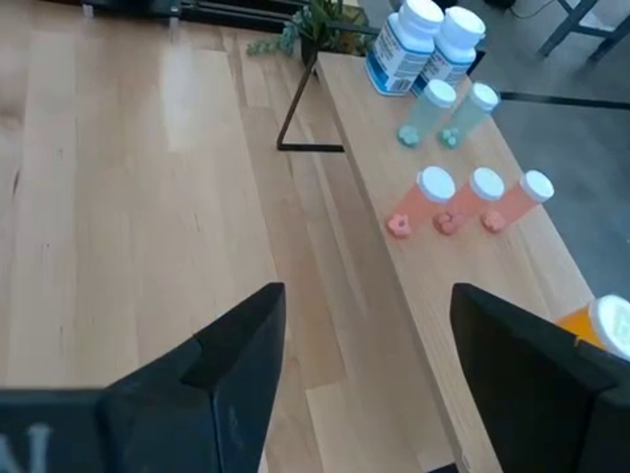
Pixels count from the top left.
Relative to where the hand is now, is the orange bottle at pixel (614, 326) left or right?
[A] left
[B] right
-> [B]
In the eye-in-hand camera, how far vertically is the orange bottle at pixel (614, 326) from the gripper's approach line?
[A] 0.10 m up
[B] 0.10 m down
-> [B]
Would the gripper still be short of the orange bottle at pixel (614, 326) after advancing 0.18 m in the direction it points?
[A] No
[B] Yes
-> [A]
